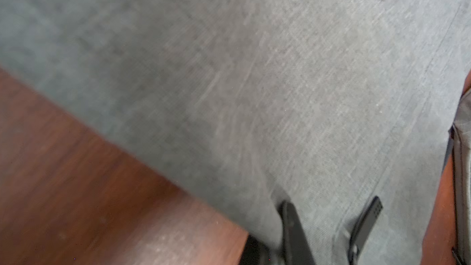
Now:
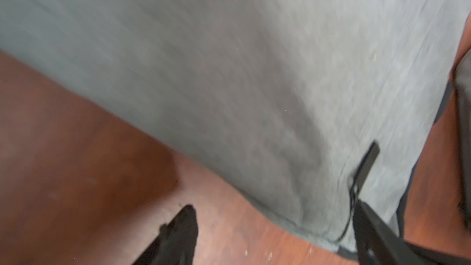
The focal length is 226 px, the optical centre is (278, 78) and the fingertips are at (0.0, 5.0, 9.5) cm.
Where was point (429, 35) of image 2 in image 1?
[431, 93]
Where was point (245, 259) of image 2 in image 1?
out of view
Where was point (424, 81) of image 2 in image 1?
[426, 138]
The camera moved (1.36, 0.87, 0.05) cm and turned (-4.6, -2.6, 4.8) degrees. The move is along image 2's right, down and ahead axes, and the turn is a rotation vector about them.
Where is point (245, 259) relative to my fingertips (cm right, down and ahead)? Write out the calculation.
Same point in image 1: out of view, so can't triangulate
Depth by eye ≈ 12.6 cm
Right of the camera ≈ -1.8 cm
Down from the camera ≈ 9.5 cm
Offset = (right, down, depth) − fingertips = (-1.8, 9.5, 12.6) − (0.0, 5.0, 9.5) = (-1.8, 4.5, 3.1) cm
Between the fingers? no
